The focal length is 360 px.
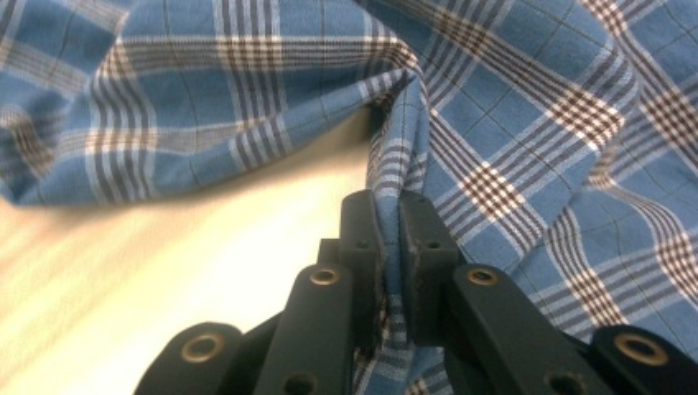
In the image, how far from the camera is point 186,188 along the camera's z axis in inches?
4.07

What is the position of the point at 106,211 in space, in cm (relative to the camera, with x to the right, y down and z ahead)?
(-7.0, 0.4, 10.3)

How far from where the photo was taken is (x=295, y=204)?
10.6 cm

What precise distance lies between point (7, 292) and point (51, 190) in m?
0.028

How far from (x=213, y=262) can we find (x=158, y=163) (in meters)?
0.033

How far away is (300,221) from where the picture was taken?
104 millimetres

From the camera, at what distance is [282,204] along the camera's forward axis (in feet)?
0.346

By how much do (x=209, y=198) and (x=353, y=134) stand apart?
0.050 metres

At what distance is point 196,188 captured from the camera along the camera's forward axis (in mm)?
104

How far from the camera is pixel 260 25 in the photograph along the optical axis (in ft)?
0.309

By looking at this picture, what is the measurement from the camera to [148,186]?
0.103 m

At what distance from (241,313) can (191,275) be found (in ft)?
0.056

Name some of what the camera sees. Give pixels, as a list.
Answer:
- shirt [534,124]

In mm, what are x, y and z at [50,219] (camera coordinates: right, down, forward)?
(-86, 6, 102)

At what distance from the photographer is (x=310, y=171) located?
0.367 ft
